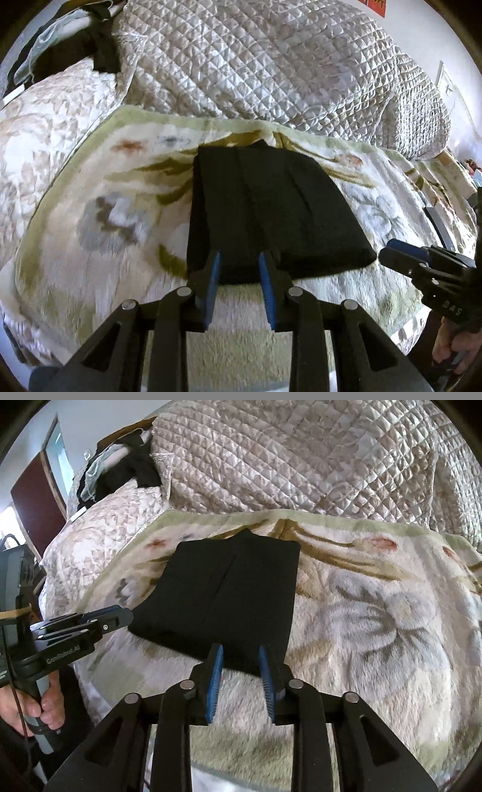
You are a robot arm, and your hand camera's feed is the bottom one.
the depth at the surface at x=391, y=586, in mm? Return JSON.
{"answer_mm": 189}
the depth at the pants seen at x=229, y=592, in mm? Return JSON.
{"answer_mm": 201}
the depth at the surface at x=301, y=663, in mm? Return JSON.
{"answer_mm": 159}
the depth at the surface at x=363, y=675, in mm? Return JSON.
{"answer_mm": 131}
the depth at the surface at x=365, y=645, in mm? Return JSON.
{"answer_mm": 151}
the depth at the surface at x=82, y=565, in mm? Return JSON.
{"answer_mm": 328}
